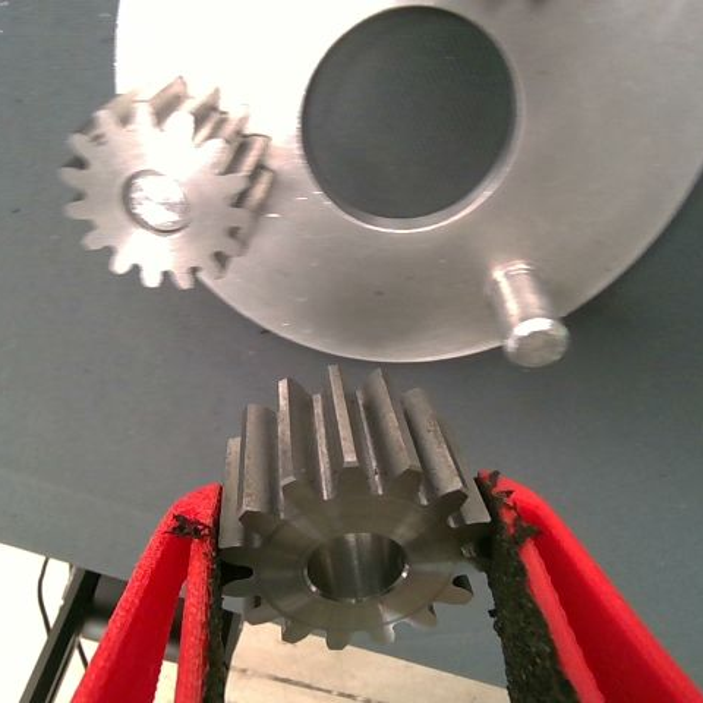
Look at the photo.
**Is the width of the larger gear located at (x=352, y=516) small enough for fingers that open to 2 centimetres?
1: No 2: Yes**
1

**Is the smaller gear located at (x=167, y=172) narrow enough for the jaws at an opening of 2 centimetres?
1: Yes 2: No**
2

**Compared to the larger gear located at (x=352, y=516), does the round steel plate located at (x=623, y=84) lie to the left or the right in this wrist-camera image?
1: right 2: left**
1

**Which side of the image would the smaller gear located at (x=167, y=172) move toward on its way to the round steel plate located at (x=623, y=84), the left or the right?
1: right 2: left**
1

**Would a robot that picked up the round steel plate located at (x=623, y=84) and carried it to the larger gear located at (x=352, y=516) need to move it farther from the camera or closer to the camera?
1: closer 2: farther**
1

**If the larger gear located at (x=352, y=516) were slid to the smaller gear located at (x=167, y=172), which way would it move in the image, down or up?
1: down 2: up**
2

